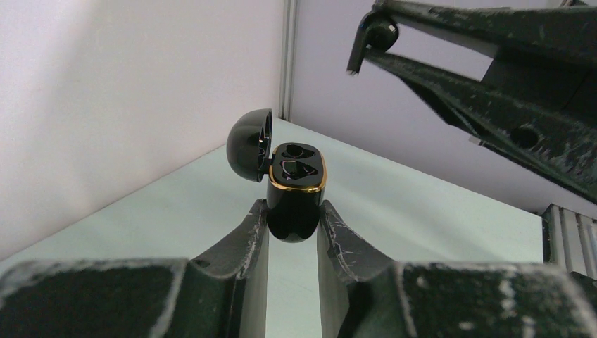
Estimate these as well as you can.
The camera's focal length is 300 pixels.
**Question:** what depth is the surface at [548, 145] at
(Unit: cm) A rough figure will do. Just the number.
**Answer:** 11

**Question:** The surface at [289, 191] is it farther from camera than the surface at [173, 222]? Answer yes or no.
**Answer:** No

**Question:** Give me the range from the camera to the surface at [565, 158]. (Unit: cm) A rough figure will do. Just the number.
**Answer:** 11

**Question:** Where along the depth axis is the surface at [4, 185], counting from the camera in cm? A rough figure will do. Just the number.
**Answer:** 43

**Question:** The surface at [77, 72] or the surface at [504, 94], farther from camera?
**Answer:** surface at [77, 72]

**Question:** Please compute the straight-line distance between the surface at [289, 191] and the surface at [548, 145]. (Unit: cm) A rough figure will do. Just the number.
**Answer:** 10

